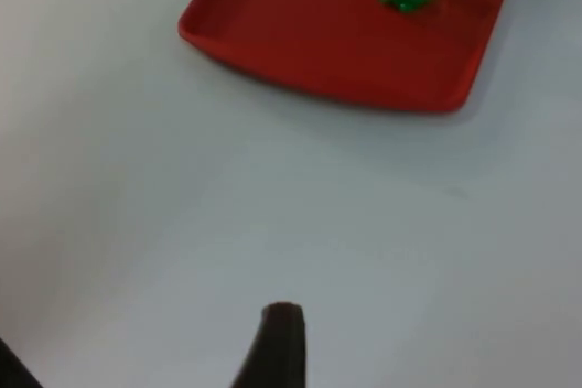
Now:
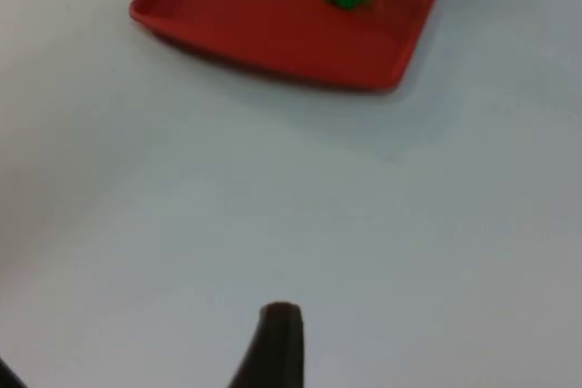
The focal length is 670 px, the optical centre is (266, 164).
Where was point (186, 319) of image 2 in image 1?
hidden
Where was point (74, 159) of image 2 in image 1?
[130, 200]
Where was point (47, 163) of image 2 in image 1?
[105, 206]
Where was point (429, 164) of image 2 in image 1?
[500, 196]
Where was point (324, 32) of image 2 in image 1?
[383, 41]
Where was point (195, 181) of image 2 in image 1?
[252, 222]
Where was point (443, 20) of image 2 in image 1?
[515, 19]
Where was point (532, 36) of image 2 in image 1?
out of view
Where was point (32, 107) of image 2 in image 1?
[87, 143]
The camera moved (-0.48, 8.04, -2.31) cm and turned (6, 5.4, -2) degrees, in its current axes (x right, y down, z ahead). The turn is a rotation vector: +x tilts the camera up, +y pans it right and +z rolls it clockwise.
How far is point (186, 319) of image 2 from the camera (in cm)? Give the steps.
Same point in image 1: hidden, so can't triangulate
Depth: about 43.4 cm
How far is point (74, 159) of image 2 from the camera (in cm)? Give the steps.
Same point in image 1: (130, 200)
Lens distortion: small
Without the rotation = (130, 200) rotated by (-6, -5.4, 2) degrees = (58, 267)
Disparity in y = 267 - 159 = 108 px
Pixels from centre = 267 - 164 = 103 px
Depth = (focal length * move down - pixels from centre * move ahead) / disparity = (670 * 8.04 - 103 * (-2.31)) / 108 = (5386.8 - (-237.93)) / 108 = 5624.73 / 108 = 52.1 cm
